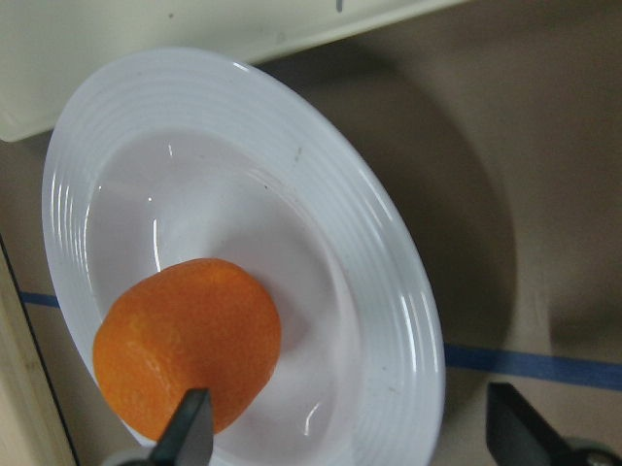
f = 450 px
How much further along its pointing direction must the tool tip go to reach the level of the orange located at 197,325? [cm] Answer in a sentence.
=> Only counting the approach direction, the orange located at 197,325 is forward of the fingertip plane by 1.3 centimetres.
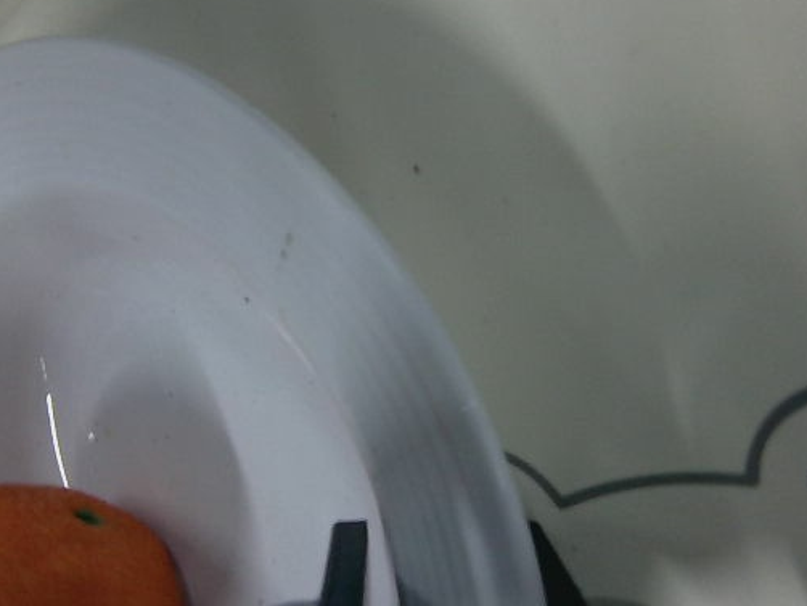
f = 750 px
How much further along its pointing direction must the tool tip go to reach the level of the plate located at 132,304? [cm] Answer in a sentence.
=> Only counting the approach direction, the plate located at 132,304 is forward of the fingertip plane by 3.8 centimetres.
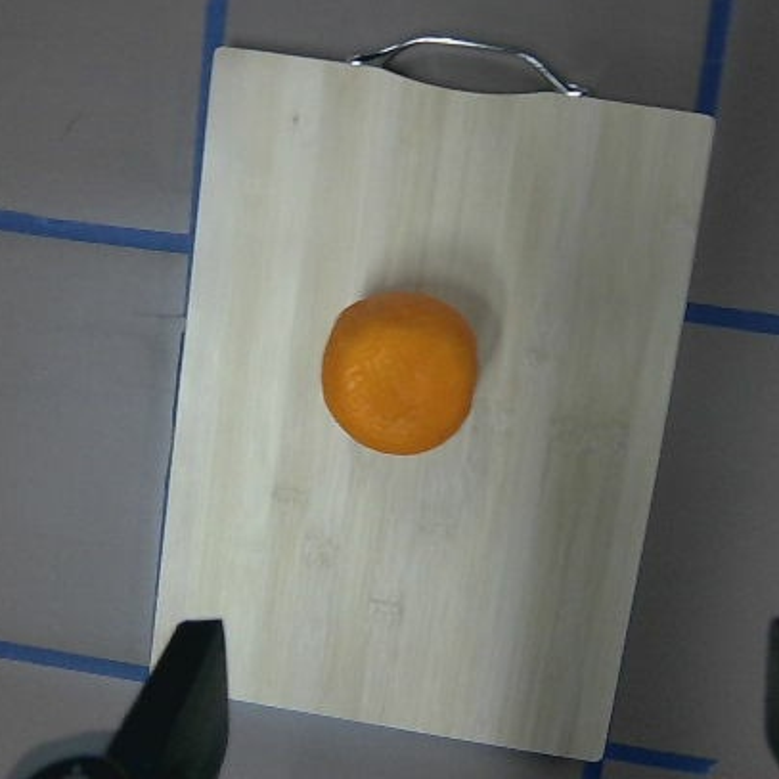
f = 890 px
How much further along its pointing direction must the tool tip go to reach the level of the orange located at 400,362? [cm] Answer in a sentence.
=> Only counting the approach direction, the orange located at 400,362 is forward of the fingertip plane by 21.4 centimetres.
